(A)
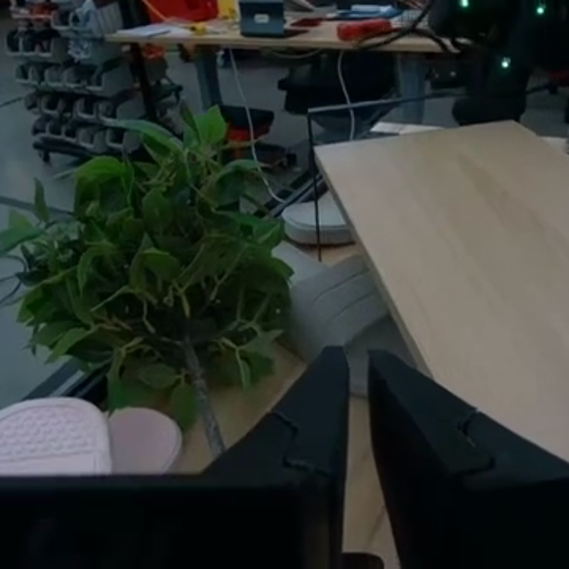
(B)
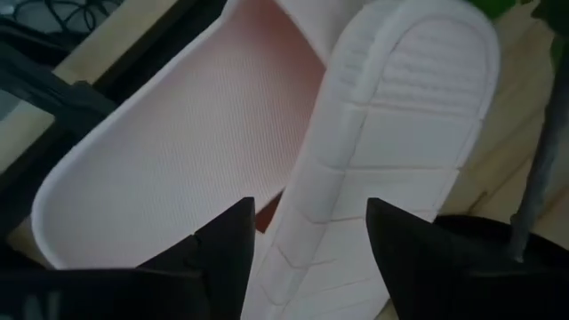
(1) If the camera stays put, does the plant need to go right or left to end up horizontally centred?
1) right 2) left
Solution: 2)
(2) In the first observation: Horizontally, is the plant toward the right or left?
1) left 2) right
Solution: 1)
